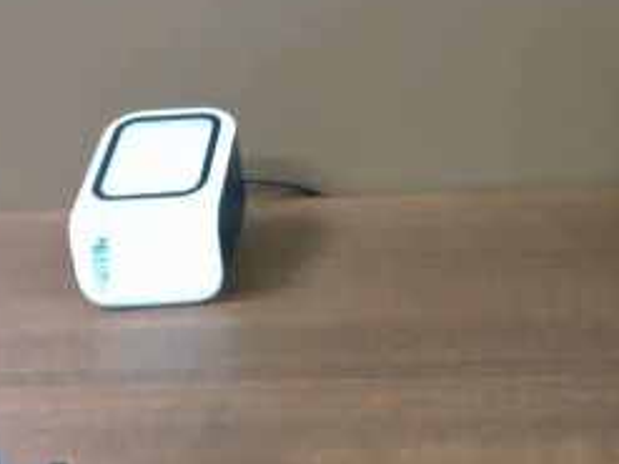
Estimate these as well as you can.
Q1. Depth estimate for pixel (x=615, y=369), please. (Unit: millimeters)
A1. 405 millimeters

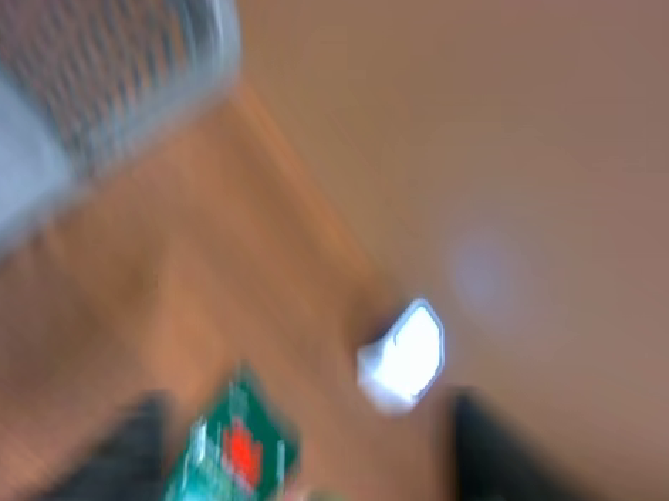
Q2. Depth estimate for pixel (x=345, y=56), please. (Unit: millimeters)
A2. 600 millimeters

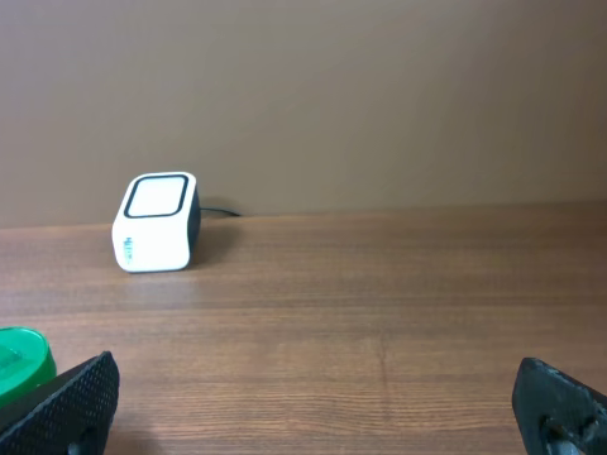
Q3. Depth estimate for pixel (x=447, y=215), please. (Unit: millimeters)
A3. 608 millimeters

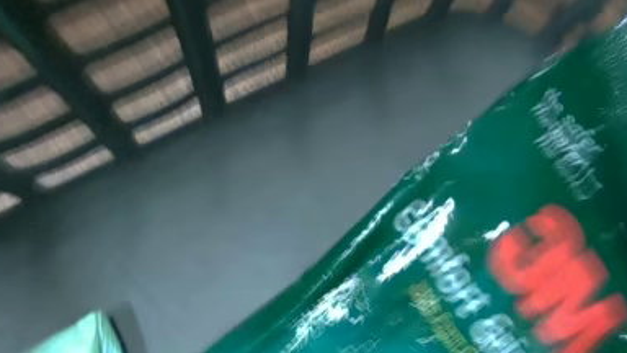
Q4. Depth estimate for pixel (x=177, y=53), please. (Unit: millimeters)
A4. 157 millimeters

